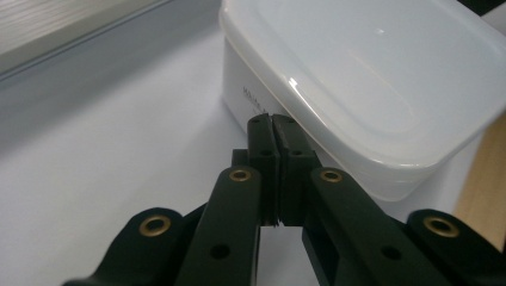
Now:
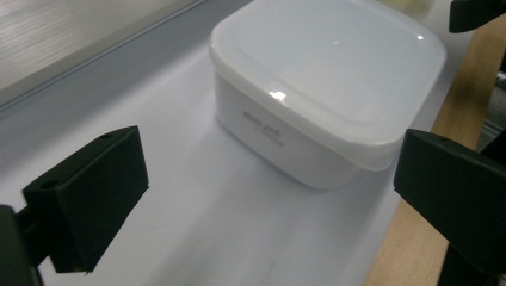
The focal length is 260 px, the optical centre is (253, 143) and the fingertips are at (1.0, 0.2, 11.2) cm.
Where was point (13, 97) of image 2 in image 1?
[15, 64]
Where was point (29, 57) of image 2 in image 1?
[35, 19]
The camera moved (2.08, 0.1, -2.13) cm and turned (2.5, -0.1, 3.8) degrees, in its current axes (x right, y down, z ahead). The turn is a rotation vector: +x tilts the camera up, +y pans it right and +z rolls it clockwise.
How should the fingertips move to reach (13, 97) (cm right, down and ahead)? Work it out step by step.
In image 1: (15, 64)
Lens distortion: small
Corrected for the turn = (15, 64) rotated by (-2.5, 0.1, -3.8) degrees = (14, 92)
Disparity in y = 92 − 97 = -5 px, too small to triangulate
Depth by eye ≈ 16.6 cm
Right of the camera = (x − centre x) × depth / focal length = (13 − 253) × 16.6 / 260 = -15.3 cm
Down from the camera = (y − centre y) × depth / focal length = (97 − 143) × 16.6 / 260 = -2.9 cm
Offset = (right, down, depth) − fingertips = (-15.3, -2.9, 16.6) − (1.0, 0.2, 11.2) = (-16.3, -3.1, 5.4) cm
Between the fingers? no
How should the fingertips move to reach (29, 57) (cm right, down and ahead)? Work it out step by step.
In image 1: (35, 19)
Lens distortion: small
Corrected for the turn = (35, 19) rotated by (-2.5, 0.1, -3.8) degrees = (33, 47)
Disparity in y = 47 − 57 = -10 px
Pixels from centre = 47 − 143 = -96 px
Depth = (focal length × move down − pixels from centre × move ahead) / disparity = (260 × 0.1 − (-96) × (-2.13)) / (-10) = (26 − 204.48) / (-10) = -178.48 / (-10) = 17.8 cm
Right of the camera ≈ -15.5 cm
Down from the camera ≈ -5.9 cm
Offset = (right, down, depth) − fingertips = (-15.5, -5.9, 17.8) − (1.0, 0.2, 11.2) = (-16.5, -6.1, 6.6) cm
Between the fingers? no
